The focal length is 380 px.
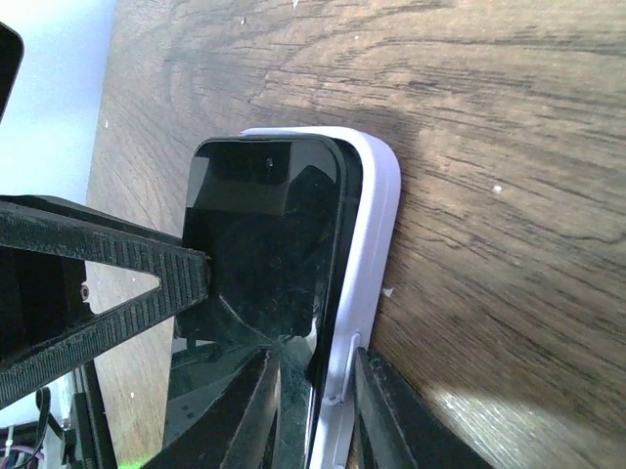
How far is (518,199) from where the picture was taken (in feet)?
0.24

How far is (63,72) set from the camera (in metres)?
0.43

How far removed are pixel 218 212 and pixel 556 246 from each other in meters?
0.10

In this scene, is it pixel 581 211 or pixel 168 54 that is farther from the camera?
pixel 168 54

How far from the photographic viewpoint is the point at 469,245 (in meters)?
0.08

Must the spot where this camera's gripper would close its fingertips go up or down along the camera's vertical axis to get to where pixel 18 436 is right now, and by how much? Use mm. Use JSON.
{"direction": "down", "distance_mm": 279}

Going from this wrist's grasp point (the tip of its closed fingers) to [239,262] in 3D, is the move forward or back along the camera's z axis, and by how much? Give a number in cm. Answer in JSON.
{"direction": "forward", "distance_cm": 2.7}

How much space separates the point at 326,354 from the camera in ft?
0.31

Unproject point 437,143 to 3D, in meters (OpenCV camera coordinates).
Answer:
(0.029, -0.021, 0.087)

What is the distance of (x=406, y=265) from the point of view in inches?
3.62

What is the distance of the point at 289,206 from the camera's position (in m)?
0.11

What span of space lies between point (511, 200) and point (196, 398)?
0.12 m

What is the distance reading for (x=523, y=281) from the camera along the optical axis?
0.233ft

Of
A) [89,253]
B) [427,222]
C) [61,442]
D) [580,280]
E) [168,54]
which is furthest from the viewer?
[61,442]

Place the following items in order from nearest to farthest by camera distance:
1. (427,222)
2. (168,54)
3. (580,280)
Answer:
1. (580,280)
2. (427,222)
3. (168,54)

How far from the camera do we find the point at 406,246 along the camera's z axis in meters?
0.09

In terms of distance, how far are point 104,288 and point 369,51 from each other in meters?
0.33

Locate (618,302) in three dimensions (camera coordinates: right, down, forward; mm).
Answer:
(49, 11, 60)

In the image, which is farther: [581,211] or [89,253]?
[89,253]

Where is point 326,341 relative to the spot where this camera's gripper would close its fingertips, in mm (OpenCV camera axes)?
(2, -8, 0)

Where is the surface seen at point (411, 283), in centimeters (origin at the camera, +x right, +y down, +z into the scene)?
(2.4, 1.2, 9.0)

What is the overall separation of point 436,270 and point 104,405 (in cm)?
37.6

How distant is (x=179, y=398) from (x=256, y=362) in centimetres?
7.8

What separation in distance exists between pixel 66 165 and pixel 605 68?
0.55 meters

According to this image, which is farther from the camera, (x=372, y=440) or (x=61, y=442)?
(x=61, y=442)

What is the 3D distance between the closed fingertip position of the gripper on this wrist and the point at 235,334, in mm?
37

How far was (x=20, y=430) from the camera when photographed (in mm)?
592
